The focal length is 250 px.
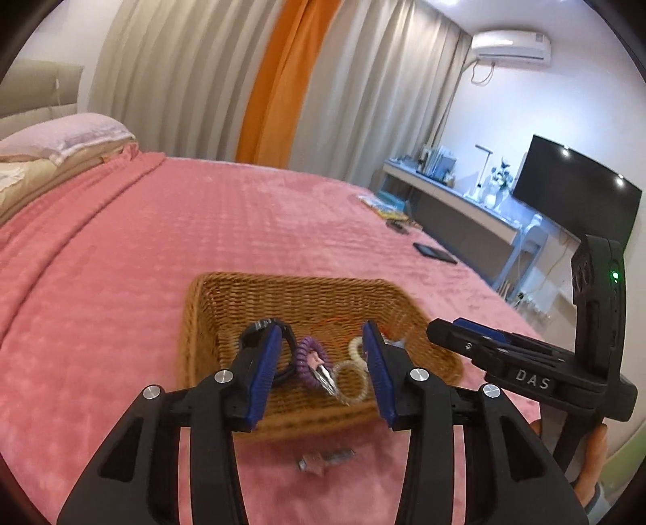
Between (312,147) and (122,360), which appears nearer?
(122,360)

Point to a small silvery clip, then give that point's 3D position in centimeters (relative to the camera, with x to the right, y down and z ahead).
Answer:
(323, 458), at (0.1, 16.9, 17.1)

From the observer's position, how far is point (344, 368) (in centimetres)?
25.0

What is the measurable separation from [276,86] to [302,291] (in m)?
1.752

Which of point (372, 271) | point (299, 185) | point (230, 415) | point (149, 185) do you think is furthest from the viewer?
point (299, 185)

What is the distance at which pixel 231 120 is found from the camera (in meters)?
1.475

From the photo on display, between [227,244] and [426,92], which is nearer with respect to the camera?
[227,244]

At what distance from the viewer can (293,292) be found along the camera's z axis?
0.305 metres

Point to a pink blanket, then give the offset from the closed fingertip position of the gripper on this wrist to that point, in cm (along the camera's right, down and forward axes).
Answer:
(121, 263), offset (-32.4, -4.1, 17.4)

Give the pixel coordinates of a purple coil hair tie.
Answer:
(304, 355)

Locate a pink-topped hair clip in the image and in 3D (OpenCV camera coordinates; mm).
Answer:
[323, 370], at (1, 101, 230)

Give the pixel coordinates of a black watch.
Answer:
[283, 327]

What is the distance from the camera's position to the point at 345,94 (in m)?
1.661

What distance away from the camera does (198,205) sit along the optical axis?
573mm

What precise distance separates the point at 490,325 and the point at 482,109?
2.158 m

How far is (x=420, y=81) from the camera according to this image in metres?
1.685

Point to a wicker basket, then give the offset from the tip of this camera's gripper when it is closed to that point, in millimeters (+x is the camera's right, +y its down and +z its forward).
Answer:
(210,319), offset (-126, 24, 124)

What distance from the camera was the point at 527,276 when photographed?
4.242 ft

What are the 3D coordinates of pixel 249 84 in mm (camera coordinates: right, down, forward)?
(-523, -1300, 1364)

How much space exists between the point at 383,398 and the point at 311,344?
162 mm

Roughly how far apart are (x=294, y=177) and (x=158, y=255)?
904mm

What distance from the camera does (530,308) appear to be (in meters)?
1.259

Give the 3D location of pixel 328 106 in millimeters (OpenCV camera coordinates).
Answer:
(48, -1260, 1665)
